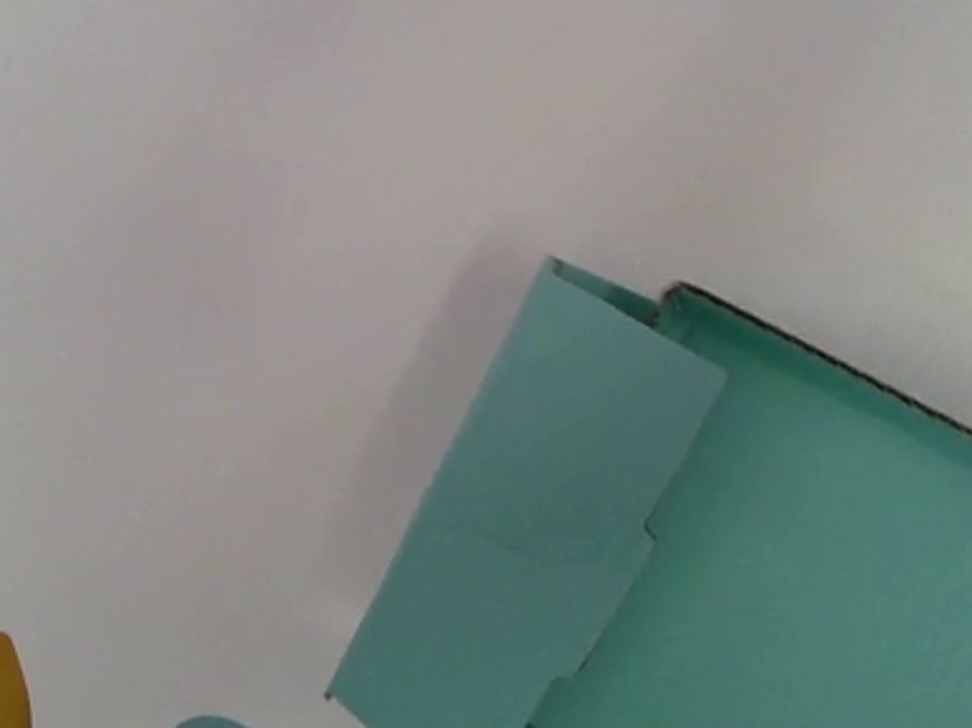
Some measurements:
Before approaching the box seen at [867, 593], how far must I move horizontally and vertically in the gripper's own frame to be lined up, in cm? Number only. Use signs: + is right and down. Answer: (7.1, 6.9)
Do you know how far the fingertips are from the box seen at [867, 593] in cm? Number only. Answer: 13.3
